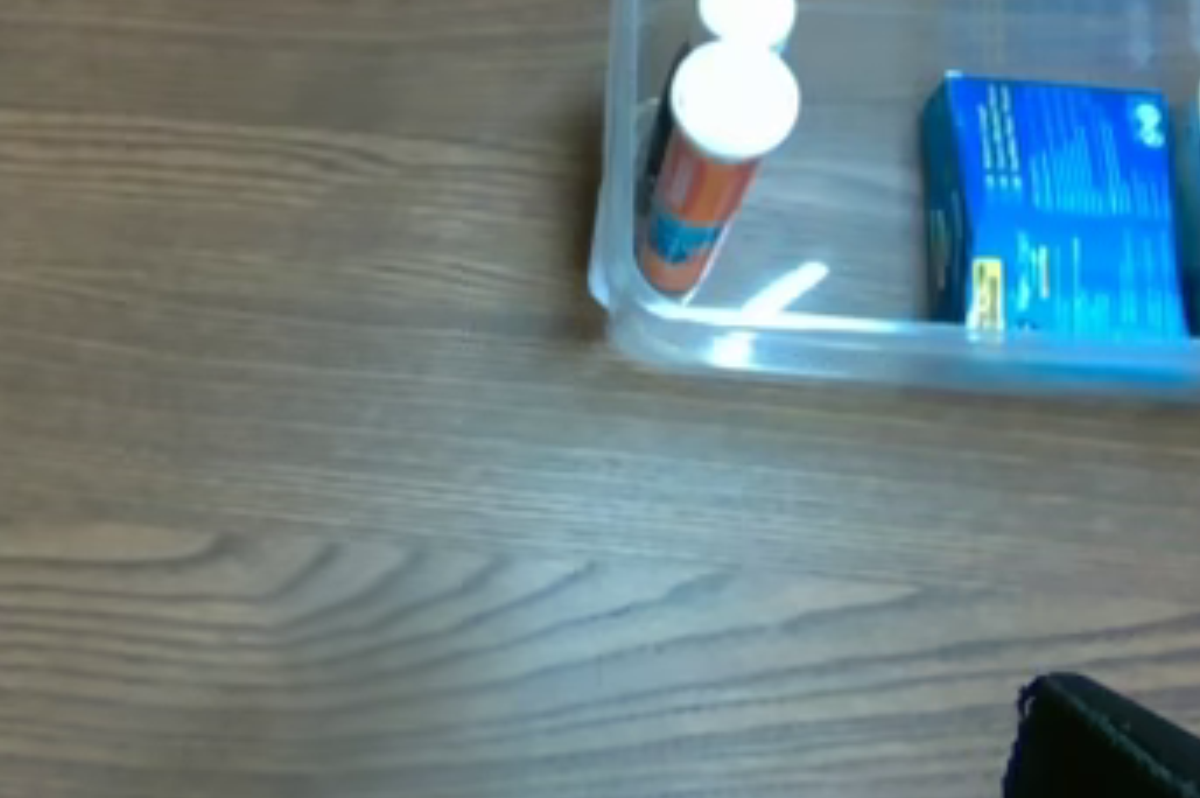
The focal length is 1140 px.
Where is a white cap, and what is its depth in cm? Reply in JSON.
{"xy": [736, 96], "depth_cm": 30.5}
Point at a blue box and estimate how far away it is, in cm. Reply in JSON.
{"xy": [1040, 152], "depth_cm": 41.4}
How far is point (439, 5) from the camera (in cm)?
47.1
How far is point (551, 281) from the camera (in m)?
0.437
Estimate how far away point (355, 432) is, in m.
0.420
